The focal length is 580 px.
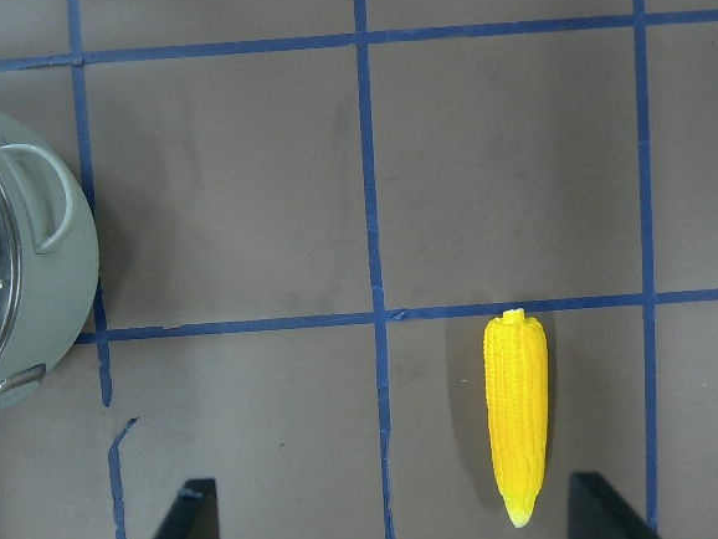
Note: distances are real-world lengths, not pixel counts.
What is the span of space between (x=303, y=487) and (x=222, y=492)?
0.238 feet

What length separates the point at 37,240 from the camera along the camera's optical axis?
37.0 cm

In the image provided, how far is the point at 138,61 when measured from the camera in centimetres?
48.6

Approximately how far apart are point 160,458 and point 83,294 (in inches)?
6.72

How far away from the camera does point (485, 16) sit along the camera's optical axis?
1.603 feet

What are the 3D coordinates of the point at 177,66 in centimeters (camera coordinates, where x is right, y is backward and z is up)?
(-15.3, -48.6, 17.1)

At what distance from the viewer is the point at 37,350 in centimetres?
39.9

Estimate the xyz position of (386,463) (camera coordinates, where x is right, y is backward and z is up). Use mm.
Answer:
(25, -512, -173)

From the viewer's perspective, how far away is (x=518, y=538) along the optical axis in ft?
1.699

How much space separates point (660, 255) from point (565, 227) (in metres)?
0.086

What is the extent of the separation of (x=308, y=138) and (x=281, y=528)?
0.347 meters

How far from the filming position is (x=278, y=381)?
1.658ft

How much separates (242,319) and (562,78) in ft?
1.118

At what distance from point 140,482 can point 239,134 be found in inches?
12.60

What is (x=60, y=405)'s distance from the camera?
0.503 meters

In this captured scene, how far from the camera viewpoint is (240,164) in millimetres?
493

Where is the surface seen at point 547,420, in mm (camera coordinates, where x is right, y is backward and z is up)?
(156, -481, -126)

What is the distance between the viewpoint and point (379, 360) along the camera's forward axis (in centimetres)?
50.6
